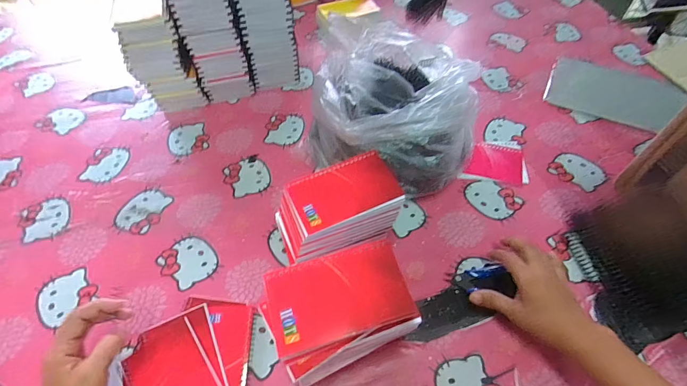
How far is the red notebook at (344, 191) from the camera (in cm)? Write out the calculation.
Edges: (296, 218), (396, 179)
Actual size ≈ 13.5 cm
Size in the image = √((396 − 296)² + (218 − 179)²) = 107 px
Focal length ≈ 360 px
Distance = focal length × actual size / size in the image = 360 × 13.5 / 107 = 45.4 cm
